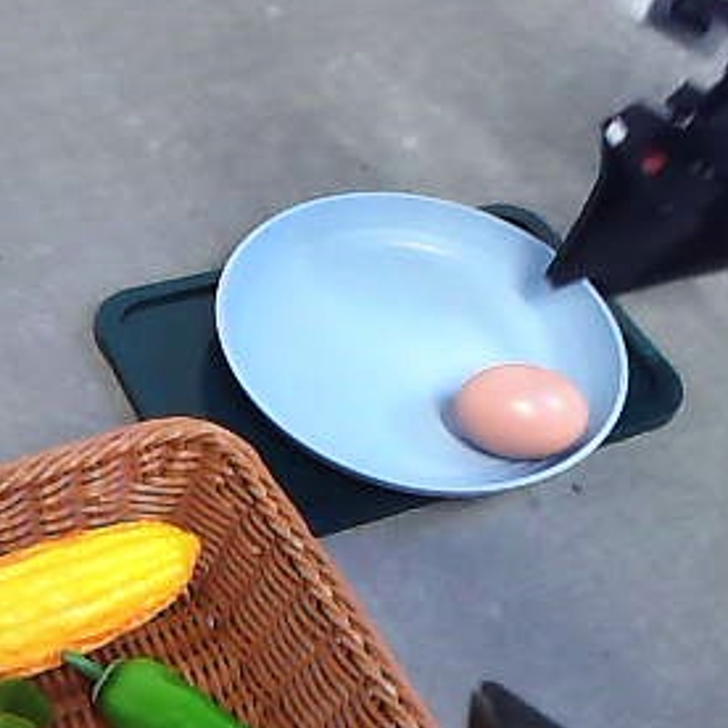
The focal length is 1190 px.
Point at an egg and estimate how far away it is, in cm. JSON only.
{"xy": [515, 407], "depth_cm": 54.5}
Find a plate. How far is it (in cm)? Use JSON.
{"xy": [362, 302], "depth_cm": 63.1}
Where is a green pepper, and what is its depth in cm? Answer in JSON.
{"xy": [146, 697], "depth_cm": 43.2}
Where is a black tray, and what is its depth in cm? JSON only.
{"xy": [156, 338], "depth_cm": 60.1}
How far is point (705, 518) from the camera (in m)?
0.57
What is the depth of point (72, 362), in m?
0.59
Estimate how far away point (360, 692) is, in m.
0.43
